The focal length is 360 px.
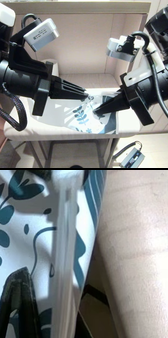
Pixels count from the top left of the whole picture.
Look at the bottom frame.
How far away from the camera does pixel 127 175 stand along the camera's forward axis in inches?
11.83

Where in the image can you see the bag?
(7, 219)

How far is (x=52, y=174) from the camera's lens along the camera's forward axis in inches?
3.44

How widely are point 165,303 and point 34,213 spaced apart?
0.18m

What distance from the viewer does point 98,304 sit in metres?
1.06

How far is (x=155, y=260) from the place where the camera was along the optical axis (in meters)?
0.28

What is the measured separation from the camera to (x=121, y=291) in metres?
0.29

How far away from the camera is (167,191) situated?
296 mm

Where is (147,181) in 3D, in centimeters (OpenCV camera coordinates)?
(4.6, -5.5, 29.9)

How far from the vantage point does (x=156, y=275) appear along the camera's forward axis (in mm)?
280

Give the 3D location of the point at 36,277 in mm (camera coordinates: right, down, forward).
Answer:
(-15, 7, 112)

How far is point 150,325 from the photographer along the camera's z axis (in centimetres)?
27.5
